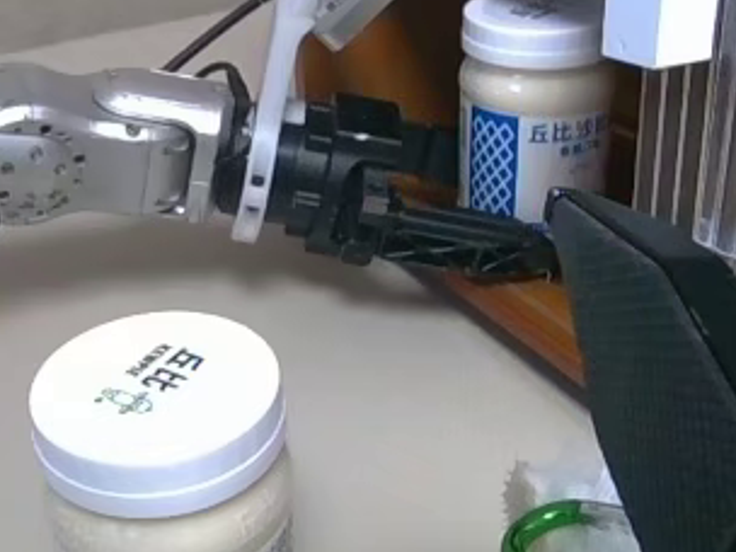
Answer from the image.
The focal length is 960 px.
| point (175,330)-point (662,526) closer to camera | Point (662,526) |
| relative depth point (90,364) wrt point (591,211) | 99 mm |
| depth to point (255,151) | 341 mm |
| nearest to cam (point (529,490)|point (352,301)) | Point (529,490) |
